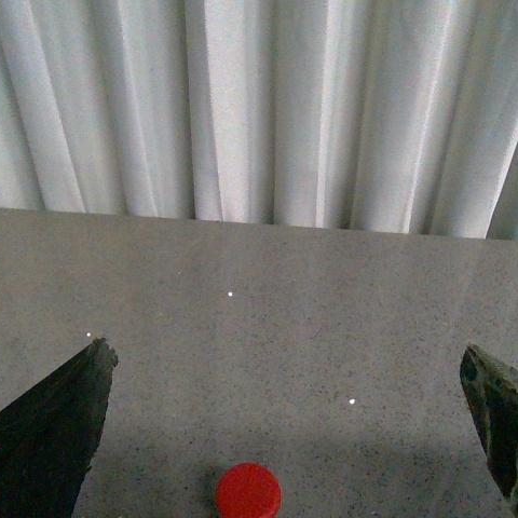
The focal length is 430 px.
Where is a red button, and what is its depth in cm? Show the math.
Location: (247, 492)
Opposite edges: (216, 489), (281, 489)
Size in the image = 281 − 216 = 65 px
Physical size ≈ 3.7 cm
Distance from the camera = focal length × physical size ÷ size in the image = 430 × 3.7 ÷ 65 = 24.5 cm
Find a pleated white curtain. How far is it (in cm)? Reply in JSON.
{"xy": [256, 108], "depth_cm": 63.0}
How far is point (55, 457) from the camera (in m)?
0.08
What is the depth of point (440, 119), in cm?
60.3
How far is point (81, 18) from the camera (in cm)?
58.6
